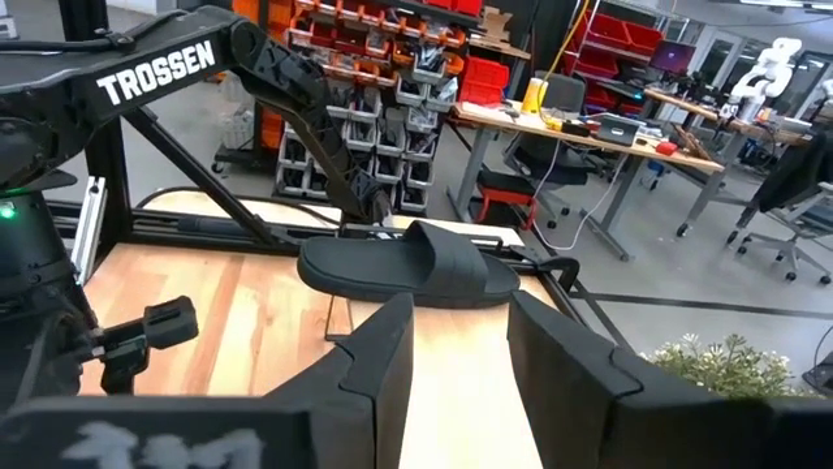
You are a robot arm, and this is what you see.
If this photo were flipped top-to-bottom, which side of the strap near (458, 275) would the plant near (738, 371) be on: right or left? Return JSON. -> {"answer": "right"}
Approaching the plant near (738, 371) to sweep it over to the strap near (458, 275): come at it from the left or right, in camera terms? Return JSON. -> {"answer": "right"}
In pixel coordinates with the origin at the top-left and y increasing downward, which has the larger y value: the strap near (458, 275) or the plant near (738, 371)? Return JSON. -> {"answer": "the plant"}
